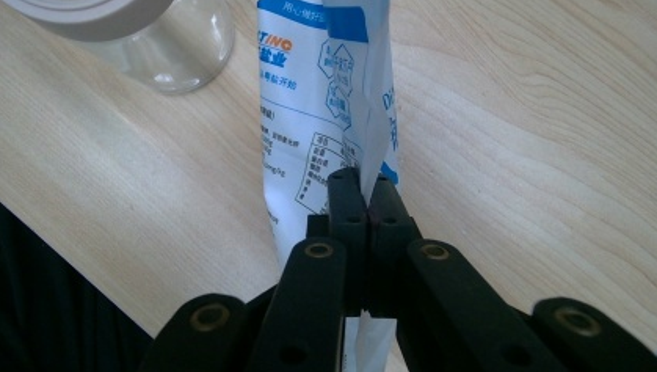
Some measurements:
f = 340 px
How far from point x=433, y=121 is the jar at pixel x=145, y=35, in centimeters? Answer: 16.7 centimeters
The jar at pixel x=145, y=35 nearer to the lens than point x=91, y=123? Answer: yes
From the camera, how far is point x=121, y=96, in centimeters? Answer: 21.7 centimeters
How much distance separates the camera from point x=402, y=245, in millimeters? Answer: 81 millimeters
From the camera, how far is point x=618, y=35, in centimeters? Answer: 22.5 centimeters
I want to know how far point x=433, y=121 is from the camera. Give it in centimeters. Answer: 22.1 centimeters
